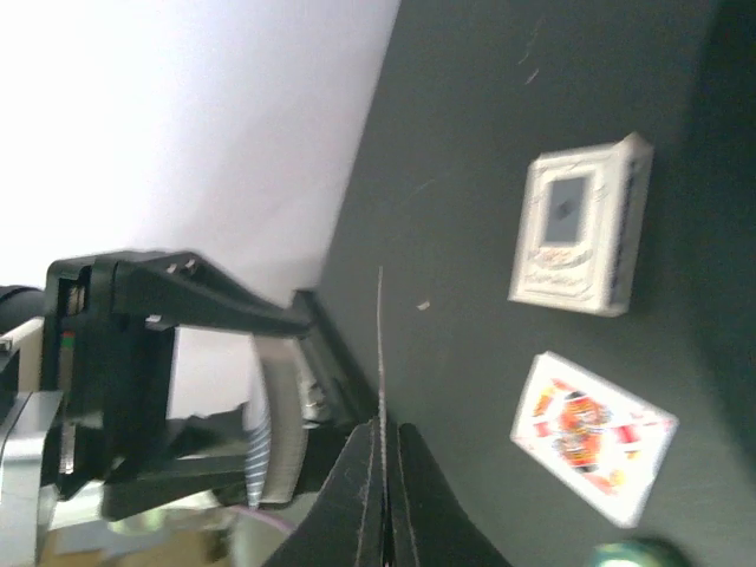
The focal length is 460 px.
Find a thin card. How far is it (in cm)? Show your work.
Position in the image: (603, 440)
Endpoints: (520, 404), (656, 475)
Apparent size = √((656 - 520)² + (475 - 404)²) = 153 px
Physical size ≈ 8.9 cm
Distance = focal length · physical size / apparent size = 460 · 8.9 / 153 = 26.8 cm
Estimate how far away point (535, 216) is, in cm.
28.6
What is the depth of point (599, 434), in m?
0.251
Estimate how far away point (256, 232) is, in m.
0.668
